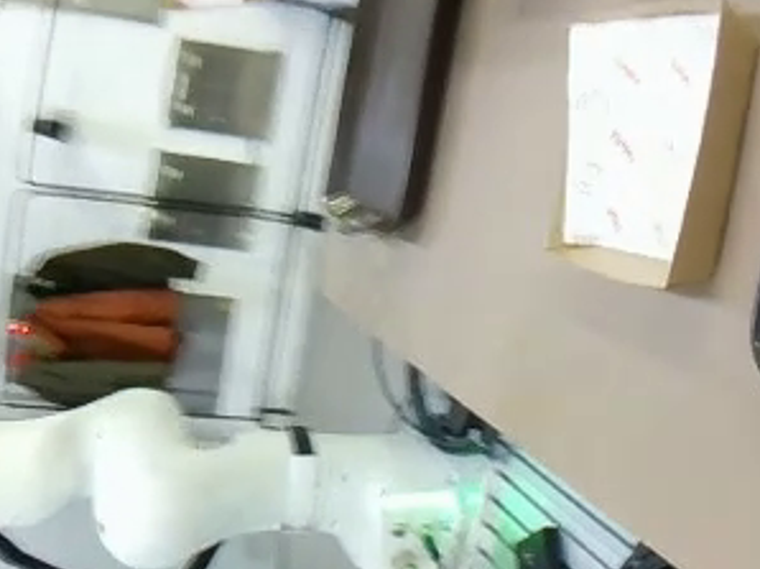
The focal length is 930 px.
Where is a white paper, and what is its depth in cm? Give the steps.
Location: (638, 72)
Edges: (620, 252), (645, 18)
Apparent size = √((645 − 620)² + (252 − 18)²) = 235 px
Actual size ≈ 13.5 cm
Distance = focal length × actual size ÷ apparent size = 930 × 13.5 ÷ 235 = 53.4 cm
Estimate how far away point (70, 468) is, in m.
0.901
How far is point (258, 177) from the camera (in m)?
4.257
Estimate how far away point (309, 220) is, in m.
4.374
